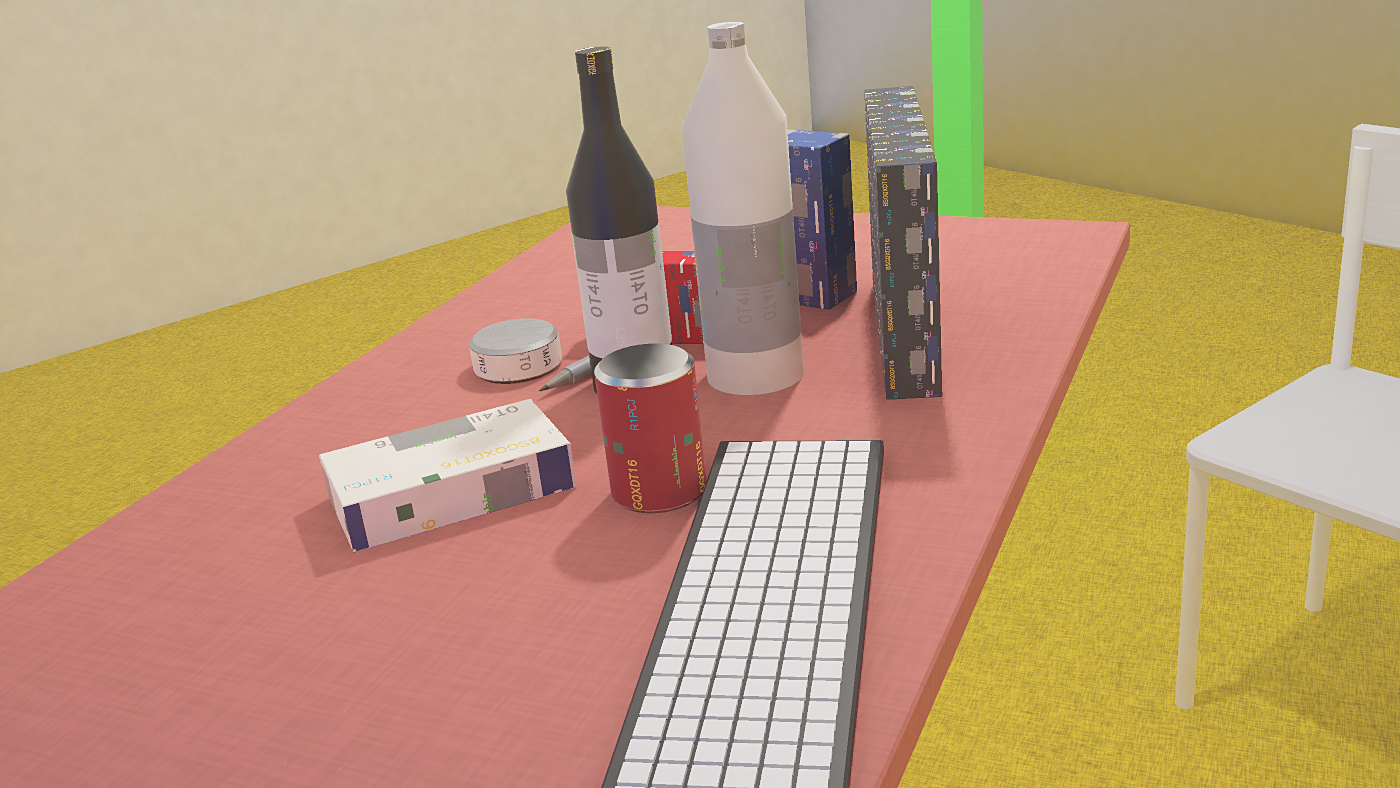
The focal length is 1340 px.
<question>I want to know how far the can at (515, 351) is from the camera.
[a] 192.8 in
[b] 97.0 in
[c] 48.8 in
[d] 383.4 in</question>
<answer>[c]</answer>
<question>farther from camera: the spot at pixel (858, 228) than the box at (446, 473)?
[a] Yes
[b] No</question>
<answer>[a]</answer>
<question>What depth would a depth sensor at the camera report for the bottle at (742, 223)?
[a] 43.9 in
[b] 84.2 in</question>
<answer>[a]</answer>
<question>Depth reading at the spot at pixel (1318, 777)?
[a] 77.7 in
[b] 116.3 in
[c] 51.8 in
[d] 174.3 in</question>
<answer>[a]</answer>
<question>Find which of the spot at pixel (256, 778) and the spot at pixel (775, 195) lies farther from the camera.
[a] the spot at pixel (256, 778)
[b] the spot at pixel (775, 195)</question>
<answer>[b]</answer>
